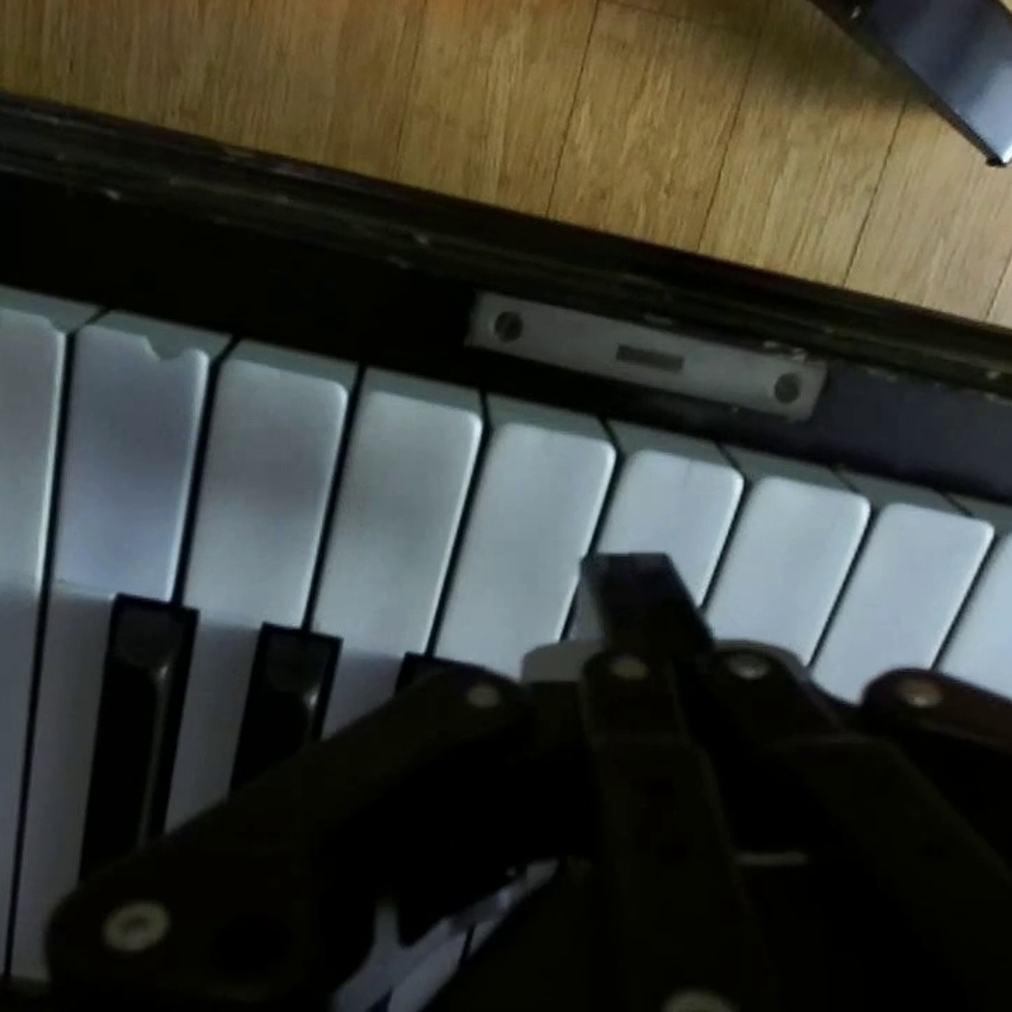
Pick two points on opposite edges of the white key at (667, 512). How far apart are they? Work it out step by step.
Physical size ≈ 2.2 cm
Edge pixels: (610, 499), (730, 528)
Size in the image = sqrt((730 - 610)^2 + (528 - 499)^2) = 123 px
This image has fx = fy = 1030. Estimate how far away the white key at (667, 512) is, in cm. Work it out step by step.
Depth = focal length * physical size / size in the image = 1030 * 2.2 / 123 = 18.4 cm
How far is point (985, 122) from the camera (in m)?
0.744
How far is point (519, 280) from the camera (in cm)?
19.2
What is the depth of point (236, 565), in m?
0.186
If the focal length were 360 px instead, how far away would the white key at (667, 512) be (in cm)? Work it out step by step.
Depth = focal length * physical size / size in the image = 360 * 2.2 / 123 = 6.4 cm
